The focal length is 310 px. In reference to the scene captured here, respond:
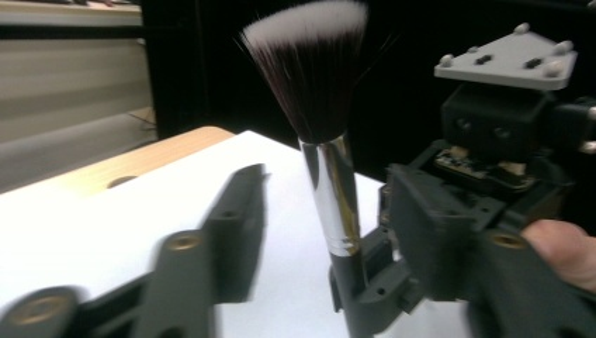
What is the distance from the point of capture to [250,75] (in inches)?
49.97

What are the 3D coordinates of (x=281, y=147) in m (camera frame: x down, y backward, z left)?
(-0.041, -0.565, 0.031)

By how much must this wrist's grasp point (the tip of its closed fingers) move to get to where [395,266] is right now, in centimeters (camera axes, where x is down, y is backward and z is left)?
(3.3, -1.2, -3.0)

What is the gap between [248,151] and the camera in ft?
1.747

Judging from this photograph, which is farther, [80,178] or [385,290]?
[80,178]

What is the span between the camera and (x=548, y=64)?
121 mm

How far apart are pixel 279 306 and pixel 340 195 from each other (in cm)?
22.5

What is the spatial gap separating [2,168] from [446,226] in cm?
179.9

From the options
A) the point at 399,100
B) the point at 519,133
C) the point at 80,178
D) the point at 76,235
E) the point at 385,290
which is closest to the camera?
the point at 385,290

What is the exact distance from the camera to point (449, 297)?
7.6 cm

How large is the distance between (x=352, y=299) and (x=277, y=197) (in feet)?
1.035

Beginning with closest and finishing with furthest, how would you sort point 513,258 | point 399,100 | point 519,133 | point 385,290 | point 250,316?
point 513,258
point 385,290
point 519,133
point 250,316
point 399,100

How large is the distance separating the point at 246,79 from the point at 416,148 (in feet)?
2.424

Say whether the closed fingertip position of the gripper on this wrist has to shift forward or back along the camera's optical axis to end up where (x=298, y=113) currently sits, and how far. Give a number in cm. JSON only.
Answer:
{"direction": "back", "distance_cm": 3.4}

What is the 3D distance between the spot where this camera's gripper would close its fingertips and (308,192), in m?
0.340

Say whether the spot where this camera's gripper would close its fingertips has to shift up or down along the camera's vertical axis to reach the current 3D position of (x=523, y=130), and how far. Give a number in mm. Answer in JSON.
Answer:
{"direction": "up", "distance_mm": 25}

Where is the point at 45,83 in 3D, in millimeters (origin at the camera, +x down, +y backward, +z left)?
(-351, -1244, 1040)

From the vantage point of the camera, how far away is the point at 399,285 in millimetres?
119

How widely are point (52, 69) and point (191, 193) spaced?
1.289 m

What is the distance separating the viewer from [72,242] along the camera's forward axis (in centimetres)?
30.5

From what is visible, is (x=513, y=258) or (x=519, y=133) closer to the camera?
(x=513, y=258)

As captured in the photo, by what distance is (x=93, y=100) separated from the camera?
1439mm

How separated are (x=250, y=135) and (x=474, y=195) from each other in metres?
0.476

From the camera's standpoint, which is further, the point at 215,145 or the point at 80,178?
the point at 215,145

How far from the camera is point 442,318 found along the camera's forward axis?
297 mm

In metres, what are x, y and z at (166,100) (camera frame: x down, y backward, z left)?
(-0.298, -1.325, 0.575)

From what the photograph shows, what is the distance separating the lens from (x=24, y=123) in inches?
48.24
